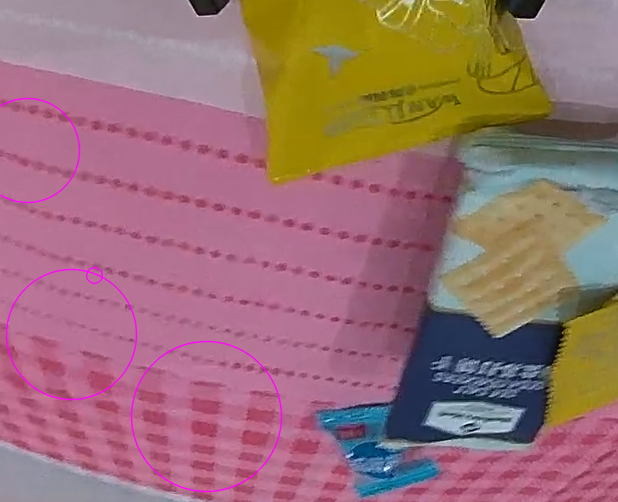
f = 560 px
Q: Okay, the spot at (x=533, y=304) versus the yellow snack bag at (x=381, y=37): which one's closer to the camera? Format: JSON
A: {"value": "yellow snack bag at (x=381, y=37)"}
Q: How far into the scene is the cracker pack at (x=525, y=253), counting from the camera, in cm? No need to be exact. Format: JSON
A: {"value_cm": 13}
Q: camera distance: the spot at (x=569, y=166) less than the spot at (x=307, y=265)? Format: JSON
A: {"value": true}
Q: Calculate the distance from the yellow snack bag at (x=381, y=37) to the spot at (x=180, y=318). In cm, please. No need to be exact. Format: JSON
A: {"value_cm": 14}
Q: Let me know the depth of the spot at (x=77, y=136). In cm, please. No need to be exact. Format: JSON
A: {"value_cm": 15}
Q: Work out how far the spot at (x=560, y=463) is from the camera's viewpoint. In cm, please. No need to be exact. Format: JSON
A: {"value_cm": 29}
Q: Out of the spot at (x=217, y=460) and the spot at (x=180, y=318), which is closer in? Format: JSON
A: {"value": "spot at (x=180, y=318)"}
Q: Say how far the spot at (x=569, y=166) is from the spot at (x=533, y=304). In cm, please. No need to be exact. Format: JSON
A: {"value_cm": 4}
